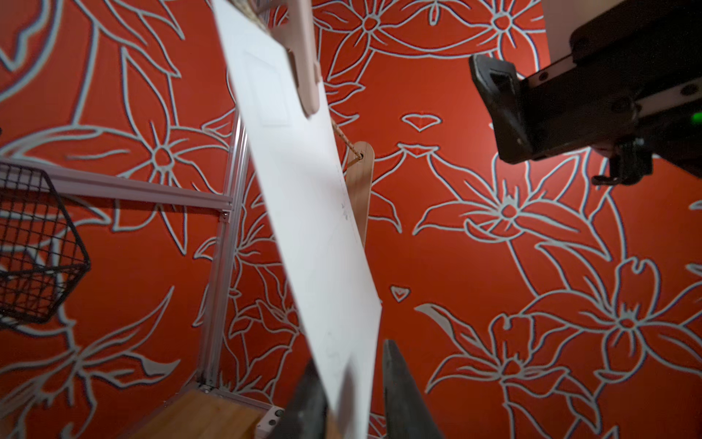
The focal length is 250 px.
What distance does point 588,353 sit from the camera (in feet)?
1.573

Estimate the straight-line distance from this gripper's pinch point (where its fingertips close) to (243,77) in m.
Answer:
0.095

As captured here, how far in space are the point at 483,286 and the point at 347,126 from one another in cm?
45.1

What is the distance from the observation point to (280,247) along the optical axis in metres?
0.066

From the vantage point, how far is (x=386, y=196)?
565 mm

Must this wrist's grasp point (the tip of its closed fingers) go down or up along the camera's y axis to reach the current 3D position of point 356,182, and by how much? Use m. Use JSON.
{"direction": "up", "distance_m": 0.080}

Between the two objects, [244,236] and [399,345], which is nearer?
[399,345]

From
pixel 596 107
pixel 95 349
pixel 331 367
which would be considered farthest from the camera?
pixel 95 349

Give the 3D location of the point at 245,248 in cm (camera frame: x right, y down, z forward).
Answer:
(-27.9, 8.7, 62.7)

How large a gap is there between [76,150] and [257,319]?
45.0 cm

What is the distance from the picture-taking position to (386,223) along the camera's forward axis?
1.846 ft

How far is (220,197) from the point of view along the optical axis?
57.1 centimetres

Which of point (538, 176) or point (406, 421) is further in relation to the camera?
point (538, 176)

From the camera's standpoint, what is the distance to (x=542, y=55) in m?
0.512

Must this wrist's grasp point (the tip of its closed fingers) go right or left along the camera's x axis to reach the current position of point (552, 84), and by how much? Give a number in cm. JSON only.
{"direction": "right", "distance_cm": 13.6}

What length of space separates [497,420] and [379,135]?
2.031 feet

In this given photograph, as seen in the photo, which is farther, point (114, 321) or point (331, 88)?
point (331, 88)

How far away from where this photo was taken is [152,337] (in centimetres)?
47.5

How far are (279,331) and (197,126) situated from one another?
0.472 meters

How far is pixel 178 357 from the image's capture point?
538 millimetres

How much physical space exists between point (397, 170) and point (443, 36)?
0.974 feet

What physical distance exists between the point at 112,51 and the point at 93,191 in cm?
19.3

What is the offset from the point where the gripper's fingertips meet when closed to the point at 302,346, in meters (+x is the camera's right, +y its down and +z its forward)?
(-0.125, 0.248, 0.490)

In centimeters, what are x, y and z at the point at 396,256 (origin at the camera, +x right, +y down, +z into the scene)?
(9.4, 9.4, 55.5)

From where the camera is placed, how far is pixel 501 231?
51.6cm

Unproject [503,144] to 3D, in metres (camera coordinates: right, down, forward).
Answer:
(0.108, -0.046, 0.179)

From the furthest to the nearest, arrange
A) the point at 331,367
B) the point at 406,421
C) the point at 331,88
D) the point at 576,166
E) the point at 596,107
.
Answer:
the point at 331,88 → the point at 576,166 → the point at 596,107 → the point at 331,367 → the point at 406,421
